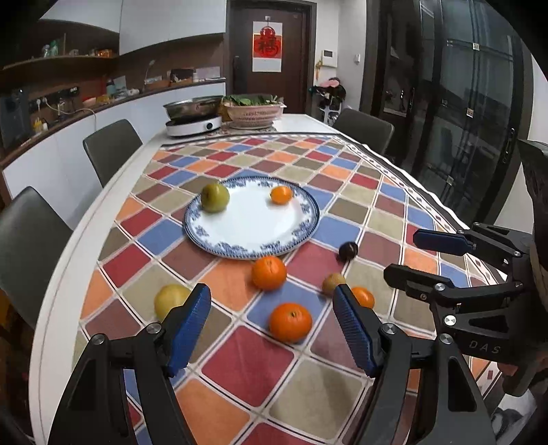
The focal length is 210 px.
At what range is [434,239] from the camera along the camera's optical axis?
14.4 centimetres

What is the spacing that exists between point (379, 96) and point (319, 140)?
4.997 feet

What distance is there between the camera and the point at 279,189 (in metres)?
0.352

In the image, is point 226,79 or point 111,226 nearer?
point 111,226

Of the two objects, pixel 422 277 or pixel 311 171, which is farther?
pixel 311 171

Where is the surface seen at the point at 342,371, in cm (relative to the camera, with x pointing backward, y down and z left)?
(-16.2, 13.3, -6.8)

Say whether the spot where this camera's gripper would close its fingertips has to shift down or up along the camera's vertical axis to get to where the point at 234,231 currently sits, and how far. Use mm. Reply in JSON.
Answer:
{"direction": "up", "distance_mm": 37}

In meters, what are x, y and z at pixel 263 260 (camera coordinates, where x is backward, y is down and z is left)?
(-0.229, 0.030, 0.009)

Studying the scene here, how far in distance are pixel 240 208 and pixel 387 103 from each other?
8.272ft

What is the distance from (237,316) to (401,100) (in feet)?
9.827

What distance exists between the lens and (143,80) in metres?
1.408

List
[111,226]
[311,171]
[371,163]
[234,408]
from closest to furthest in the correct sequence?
1. [234,408]
2. [111,226]
3. [311,171]
4. [371,163]

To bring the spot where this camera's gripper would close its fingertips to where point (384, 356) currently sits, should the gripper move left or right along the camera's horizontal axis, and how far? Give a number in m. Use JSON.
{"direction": "right", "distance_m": 0.042}

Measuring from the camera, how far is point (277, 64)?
180.4cm

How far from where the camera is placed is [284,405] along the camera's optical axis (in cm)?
13.9

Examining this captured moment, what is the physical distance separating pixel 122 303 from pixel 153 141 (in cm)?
77.1

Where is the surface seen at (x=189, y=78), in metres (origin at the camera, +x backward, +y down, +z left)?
(-1.501, -1.480, 0.785)

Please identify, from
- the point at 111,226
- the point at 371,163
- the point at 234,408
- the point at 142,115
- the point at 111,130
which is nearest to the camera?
the point at 234,408

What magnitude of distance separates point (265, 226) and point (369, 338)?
0.257 m

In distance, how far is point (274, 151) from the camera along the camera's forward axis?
0.577 meters

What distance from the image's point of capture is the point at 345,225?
0.328 meters

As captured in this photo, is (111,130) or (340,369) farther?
(111,130)

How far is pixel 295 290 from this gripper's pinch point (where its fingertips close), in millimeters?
114

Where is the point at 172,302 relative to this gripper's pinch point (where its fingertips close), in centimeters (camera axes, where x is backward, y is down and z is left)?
(-4.1, 3.0, 9.2)

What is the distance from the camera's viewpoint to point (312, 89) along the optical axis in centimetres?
187.6

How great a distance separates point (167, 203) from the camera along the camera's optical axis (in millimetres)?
371

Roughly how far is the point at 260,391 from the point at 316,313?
10.3 centimetres
